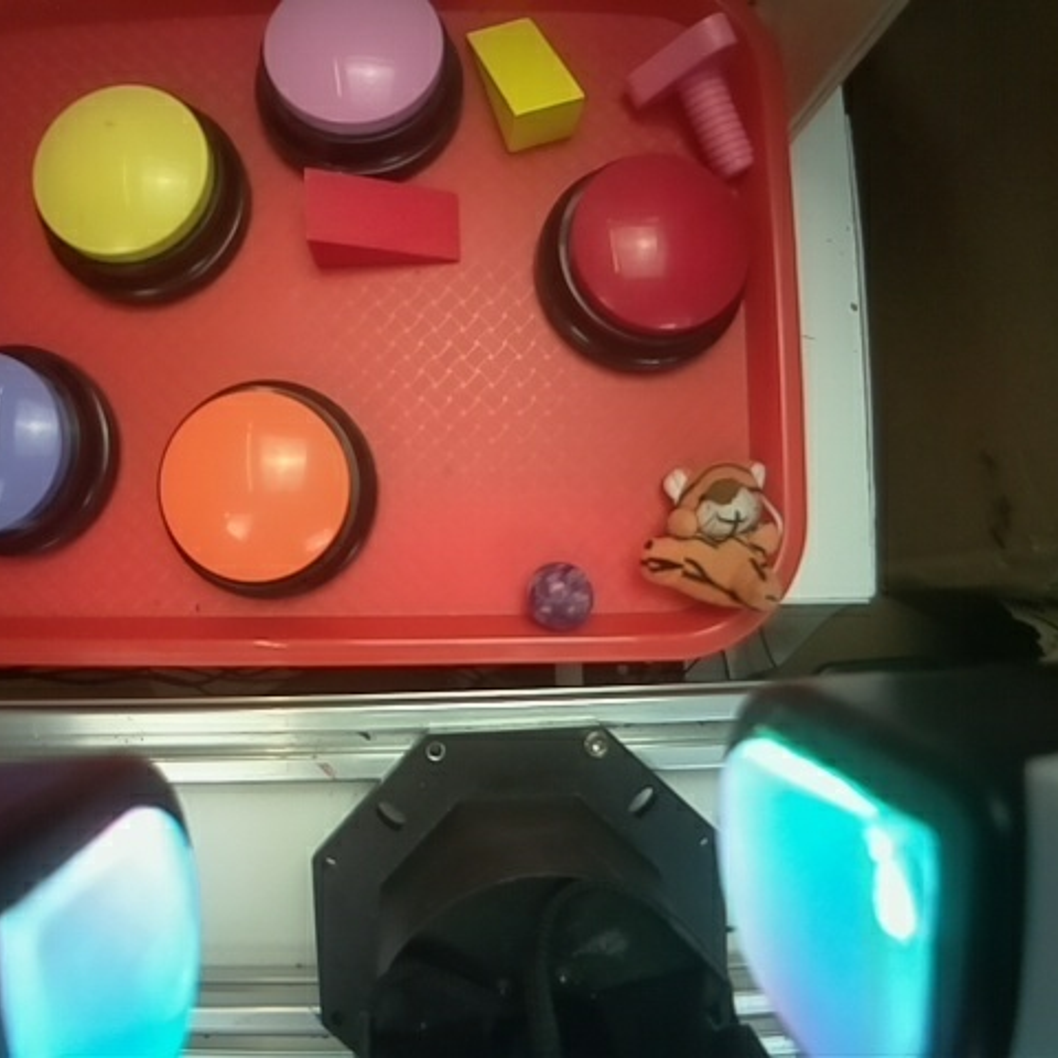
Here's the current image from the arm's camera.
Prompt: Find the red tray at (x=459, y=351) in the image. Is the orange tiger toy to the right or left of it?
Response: Right

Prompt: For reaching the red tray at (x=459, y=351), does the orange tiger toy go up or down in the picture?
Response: Up

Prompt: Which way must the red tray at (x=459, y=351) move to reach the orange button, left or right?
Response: Left

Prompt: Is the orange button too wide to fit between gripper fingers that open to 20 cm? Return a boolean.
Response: False

